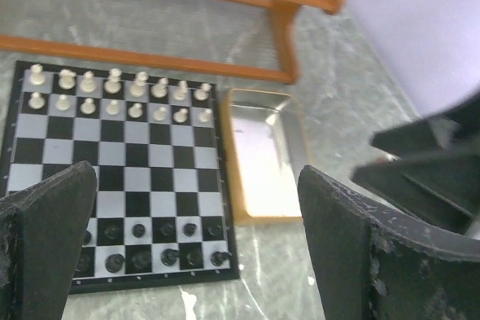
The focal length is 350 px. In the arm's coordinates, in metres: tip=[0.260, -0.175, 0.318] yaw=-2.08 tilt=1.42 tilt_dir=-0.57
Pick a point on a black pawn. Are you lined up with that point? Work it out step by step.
Black pawn: at (115, 259)
Spot straight below the gripper: (110, 265)
Offset right in the image ≈ 0.006 m
Offset up in the image ≈ 0.007 m
Image right, in the arm's axes = (cos(yaw), sin(yaw)) = (cos(-2.08), sin(-2.08)) = (-0.487, -0.873)
Image up, in the arm's axes = (-sin(yaw), cos(yaw)) = (0.873, -0.487)
Move = offset right × image right + offset up × image up = 0.006 × (-0.487, -0.873) + 0.007 × (0.873, -0.487) = (0.003, -0.009) m
New position = tip + move = (0.260, -0.175) + (0.003, -0.009) = (0.263, -0.184) m
Distance to move = √(0.003² + (-0.009)²) = 0.009 m
Lined up (within 0.02 m)? 0.009 < 0.02, so yes
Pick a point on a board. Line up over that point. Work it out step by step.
Board: at (156, 160)
Spot straight below the gripper: (110, 265)
Offset right in the image ≈ 0.041 m
Offset up in the image ≈ 0.132 m
Image right, in the arm's axes = (cos(yaw), sin(yaw)) = (cos(-2.08), sin(-2.08)) = (-0.487, -0.873)
Image up, in the arm's axes = (-sin(yaw), cos(yaw)) = (0.873, -0.487)
Move = offset right × image right + offset up × image up = 0.041 × (-0.487, -0.873) + 0.132 × (0.873, -0.487) = (0.095, -0.100) m
New position = tip + move = (0.260, -0.175) + (0.095, -0.100) = (0.355, -0.275) m
Distance to move = √(0.095² + (-0.100)²) = 0.138 m
Lined up to begin with (within 0.02 m)? 0.138 ≥ 0.02, so no
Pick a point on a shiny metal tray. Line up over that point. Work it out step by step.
Shiny metal tray: at (267, 149)
Spot straight below the gripper: (110, 265)
Offset right in the image ≈ 0.215 m
Offset up in the image ≈ 0.187 m
Image right, in the arm's axes = (cos(yaw), sin(yaw)) = (cos(-2.08), sin(-2.08)) = (-0.487, -0.873)
Image up, in the arm's axes = (-sin(yaw), cos(yaw)) = (0.873, -0.487)
Move = offset right × image right + offset up × image up = 0.215 × (-0.487, -0.873) + 0.187 × (0.873, -0.487) = (0.059, -0.279) m
New position = tip + move = (0.260, -0.175) + (0.059, -0.279) = (0.319, -0.454) m
Distance to move = √(0.059² + (-0.279)²) = 0.285 m
Lined up to begin with (within 0.02 m)? 0.285 ≥ 0.02, so no
